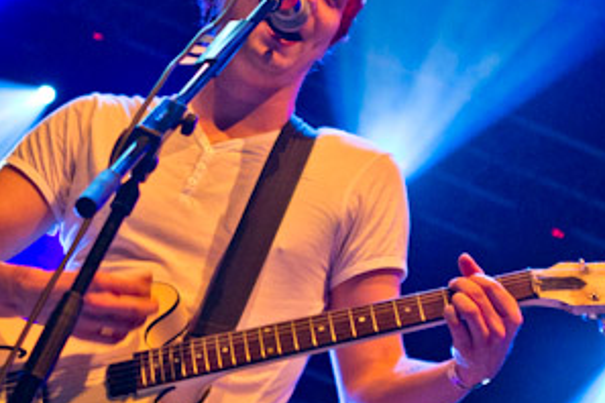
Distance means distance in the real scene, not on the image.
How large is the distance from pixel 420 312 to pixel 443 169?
14.4 feet

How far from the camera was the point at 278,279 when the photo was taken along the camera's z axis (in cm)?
293

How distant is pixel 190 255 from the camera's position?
292 centimetres

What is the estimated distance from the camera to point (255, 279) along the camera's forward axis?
9.46ft

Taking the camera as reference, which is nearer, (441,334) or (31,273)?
(31,273)

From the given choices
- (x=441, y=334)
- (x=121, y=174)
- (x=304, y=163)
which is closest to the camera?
(x=121, y=174)

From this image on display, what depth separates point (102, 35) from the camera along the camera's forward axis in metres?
7.16

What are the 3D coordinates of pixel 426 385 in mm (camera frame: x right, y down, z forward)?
(339, 507, 2744)

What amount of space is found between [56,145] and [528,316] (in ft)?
14.2

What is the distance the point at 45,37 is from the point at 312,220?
4.86 meters

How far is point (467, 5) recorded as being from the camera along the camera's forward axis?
6784 millimetres

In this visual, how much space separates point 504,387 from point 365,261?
14.1 feet

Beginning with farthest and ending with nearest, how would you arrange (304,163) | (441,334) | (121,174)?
1. (441,334)
2. (304,163)
3. (121,174)

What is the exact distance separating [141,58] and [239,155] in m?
4.16

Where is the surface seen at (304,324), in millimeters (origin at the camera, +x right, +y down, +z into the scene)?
(4, 337, 2698)

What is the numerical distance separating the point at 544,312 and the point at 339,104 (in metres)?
1.99

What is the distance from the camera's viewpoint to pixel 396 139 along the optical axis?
7.01 m

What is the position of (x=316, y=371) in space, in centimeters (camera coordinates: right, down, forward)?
(9, 116, 672)

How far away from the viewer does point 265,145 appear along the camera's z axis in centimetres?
319

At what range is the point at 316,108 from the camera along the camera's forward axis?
6.98 m

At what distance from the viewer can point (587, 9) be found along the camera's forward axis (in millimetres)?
6546

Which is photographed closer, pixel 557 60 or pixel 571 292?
pixel 571 292

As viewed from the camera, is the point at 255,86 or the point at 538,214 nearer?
the point at 255,86
